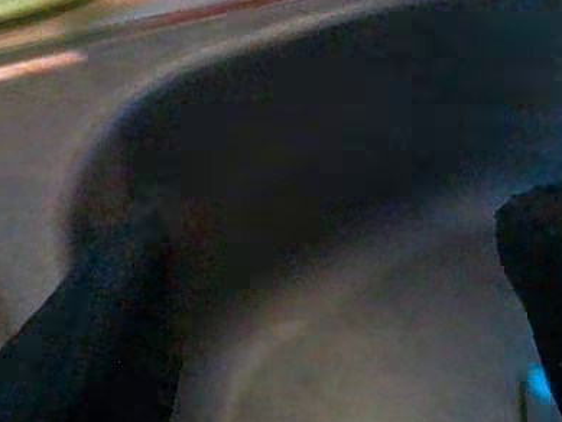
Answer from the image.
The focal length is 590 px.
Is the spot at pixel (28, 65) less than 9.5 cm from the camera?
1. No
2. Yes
1.

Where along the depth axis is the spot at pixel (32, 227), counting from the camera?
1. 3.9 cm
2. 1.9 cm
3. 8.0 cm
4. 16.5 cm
4.

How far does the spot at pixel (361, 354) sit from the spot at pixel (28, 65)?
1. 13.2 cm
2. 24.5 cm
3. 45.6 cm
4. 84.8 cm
2.

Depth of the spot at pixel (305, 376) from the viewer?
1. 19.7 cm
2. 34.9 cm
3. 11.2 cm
2.

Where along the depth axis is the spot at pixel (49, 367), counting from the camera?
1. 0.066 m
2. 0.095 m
1.

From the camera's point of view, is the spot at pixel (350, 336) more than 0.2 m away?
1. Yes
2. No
1.

